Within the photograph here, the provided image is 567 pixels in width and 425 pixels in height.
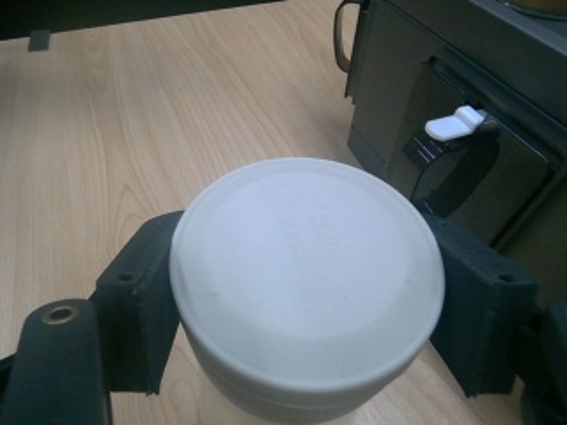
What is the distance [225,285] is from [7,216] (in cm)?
30.0

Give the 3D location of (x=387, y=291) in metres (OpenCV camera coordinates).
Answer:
(0.020, 0.016, 0.077)

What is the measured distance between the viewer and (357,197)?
0.092 m

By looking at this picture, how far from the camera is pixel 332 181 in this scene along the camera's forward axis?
0.312ft

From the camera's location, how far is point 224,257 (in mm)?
78

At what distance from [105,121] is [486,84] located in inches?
13.24

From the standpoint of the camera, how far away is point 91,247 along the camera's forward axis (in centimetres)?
27.7

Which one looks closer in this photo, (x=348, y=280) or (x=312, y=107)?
(x=348, y=280)

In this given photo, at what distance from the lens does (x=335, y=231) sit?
86mm

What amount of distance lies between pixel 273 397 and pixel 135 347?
27 mm

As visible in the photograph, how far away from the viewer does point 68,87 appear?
0.419 m

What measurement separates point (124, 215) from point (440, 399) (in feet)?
0.827

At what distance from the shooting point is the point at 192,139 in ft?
1.209

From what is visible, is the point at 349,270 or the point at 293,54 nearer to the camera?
the point at 349,270

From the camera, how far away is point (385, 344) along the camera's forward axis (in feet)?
0.232

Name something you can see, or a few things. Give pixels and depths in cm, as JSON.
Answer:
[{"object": "white lid", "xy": [309, 273], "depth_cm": 7.8}]

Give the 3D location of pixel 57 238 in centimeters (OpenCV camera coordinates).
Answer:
(-17.1, 1.9, 28.0)

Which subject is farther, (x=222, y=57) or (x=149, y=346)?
(x=222, y=57)
